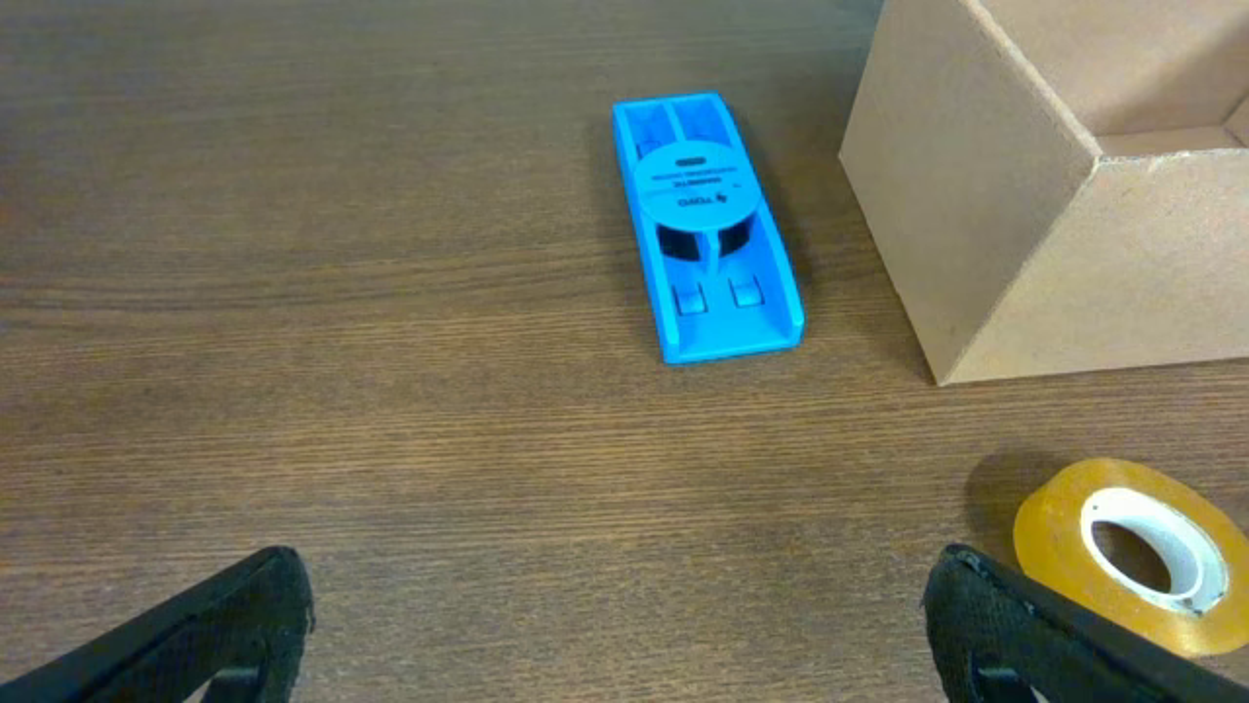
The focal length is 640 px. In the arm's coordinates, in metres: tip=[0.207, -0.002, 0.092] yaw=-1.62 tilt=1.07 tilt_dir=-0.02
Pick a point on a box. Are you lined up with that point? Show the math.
Box: at (1047, 155)
Spot straight below the gripper: (636, 681)
Error right in the image ≈ 0.111 m
Error up in the image ≈ 0.112 m
Image right, in the arm's axes = (cos(yaw), sin(yaw)) = (cos(-1.62), sin(-1.62)) = (-0.049, -0.999)
Image up, in the arm's axes = (-sin(yaw), cos(yaw)) = (0.999, -0.049)
Move = error right × image right + error up × image up = 0.111 × (-0.049, -0.999) + 0.112 × (0.999, -0.049) = (0.106, -0.116) m
Goal = tip + move = (0.207, -0.002) + (0.106, -0.116) = (0.313, -0.118) m
Distance to move = √(0.106² + (-0.116)²) = 0.157 m
Lined up (within 0.02 m)? 0.157 ≥ 0.02, so no
